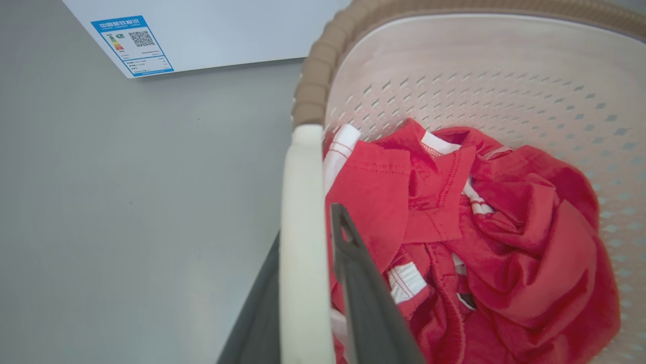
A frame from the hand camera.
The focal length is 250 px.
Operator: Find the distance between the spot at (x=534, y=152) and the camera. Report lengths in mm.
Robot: 199 mm, roughly.
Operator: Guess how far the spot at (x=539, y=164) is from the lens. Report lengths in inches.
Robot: Roughly 7.6 in from the viewpoint.
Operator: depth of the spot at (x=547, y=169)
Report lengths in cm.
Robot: Depth: 19.0 cm.
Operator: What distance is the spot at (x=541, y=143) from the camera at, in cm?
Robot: The spot at (x=541, y=143) sits about 20.0 cm away.
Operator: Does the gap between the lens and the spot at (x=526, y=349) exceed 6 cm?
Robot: Yep
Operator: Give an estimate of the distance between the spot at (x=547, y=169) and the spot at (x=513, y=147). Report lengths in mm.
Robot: I'd say 33 mm.
